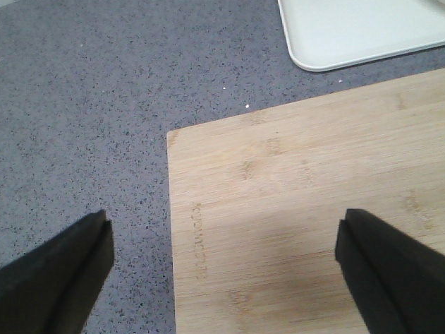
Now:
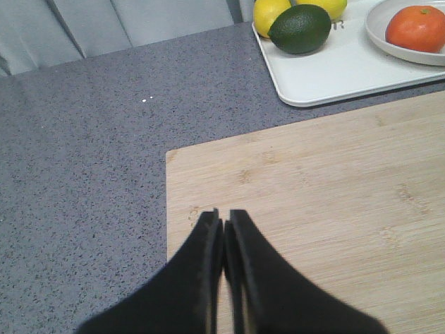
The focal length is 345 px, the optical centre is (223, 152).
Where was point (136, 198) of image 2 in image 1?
[141, 182]
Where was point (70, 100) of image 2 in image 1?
[62, 48]
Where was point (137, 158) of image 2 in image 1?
[139, 132]
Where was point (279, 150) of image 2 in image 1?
[285, 137]
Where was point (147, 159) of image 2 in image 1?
[148, 134]
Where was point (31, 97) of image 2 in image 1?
[20, 43]
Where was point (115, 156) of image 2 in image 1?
[116, 128]
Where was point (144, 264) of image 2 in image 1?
[153, 256]
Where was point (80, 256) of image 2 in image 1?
hidden
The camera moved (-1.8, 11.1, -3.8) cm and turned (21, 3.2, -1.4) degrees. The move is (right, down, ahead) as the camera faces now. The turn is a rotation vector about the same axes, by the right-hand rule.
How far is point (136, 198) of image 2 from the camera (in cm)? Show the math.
In image 1: (141, 182)
Lens distortion: small
Corrected for the turn = (141, 182) rotated by (-21, -3.2, 1.4) degrees = (108, 319)
Disparity in y = 319 − 198 = 121 px
Pixels from centre = 319 − 152 = 167 px
Depth = (focal length × move down − pixels from centre × move ahead) / disparity = (345 × 11.1 − 167 × (-3.8)) / 121 = (3829.5 − (-634.6)) / 121 = 4464.1 / 121 = 36.9 cm
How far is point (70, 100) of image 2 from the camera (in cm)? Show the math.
In image 1: (62, 48)
Lens distortion: small
Corrected for the turn = (62, 48) rotated by (-21, -3.2, 1.4) degrees = (46, 172)
Disparity in y = 172 − 100 = 72 px
Pixels from centre = 172 − 152 = 20 px
Depth = (focal length × move down − pixels from centre × move ahead) / disparity = (345 × 11.1 − 20 × (-3.8)) / 72 = (3829.5 − (-76)) / 72 = 3905.5 / 72 = 54.2 cm
